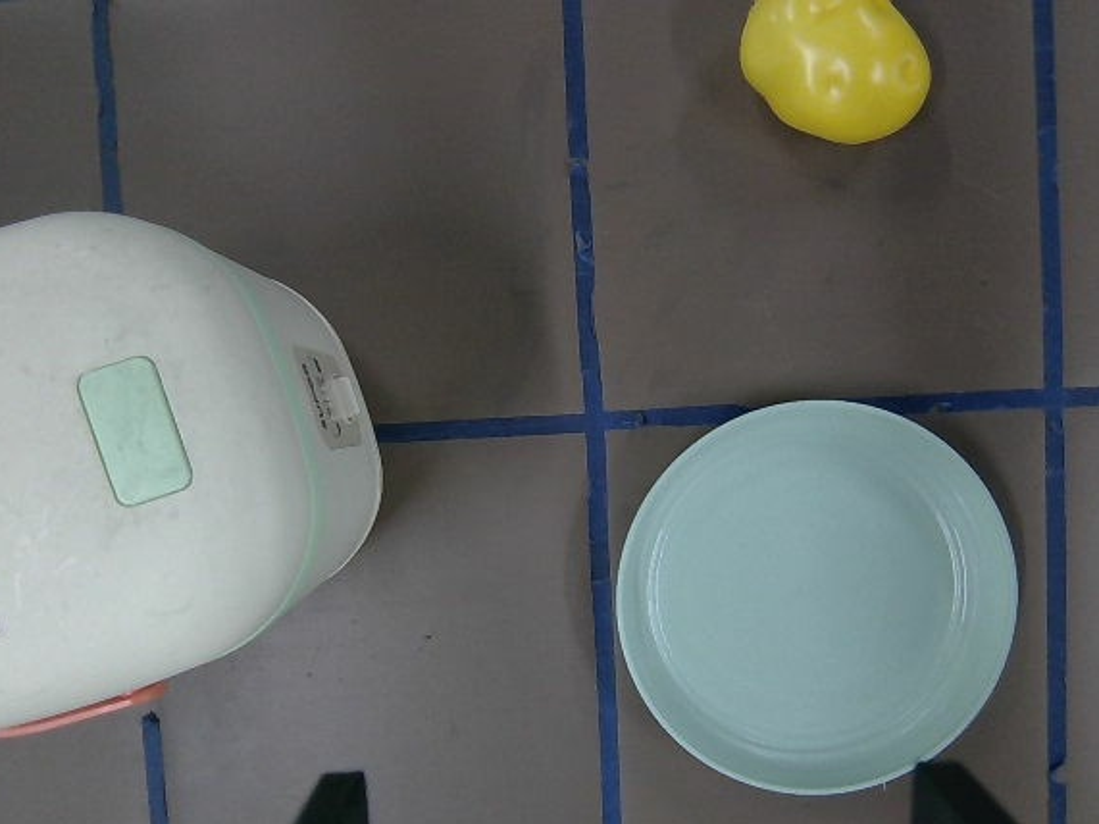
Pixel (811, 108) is 3.7 centimetres above the work surface.
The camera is 47.1 centimetres above the work surface.
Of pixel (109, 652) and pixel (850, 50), pixel (850, 50) is lower.
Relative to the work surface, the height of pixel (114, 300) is 18.6 centimetres.
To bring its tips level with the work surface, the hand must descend 31.5 centimetres.
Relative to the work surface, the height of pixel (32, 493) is 19.0 centimetres.
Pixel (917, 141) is 0.0 centimetres above the work surface.
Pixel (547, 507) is 0.0 centimetres above the work surface.
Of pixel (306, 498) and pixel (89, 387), pixel (89, 387) is higher.
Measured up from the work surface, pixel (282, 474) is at 17.3 centimetres.
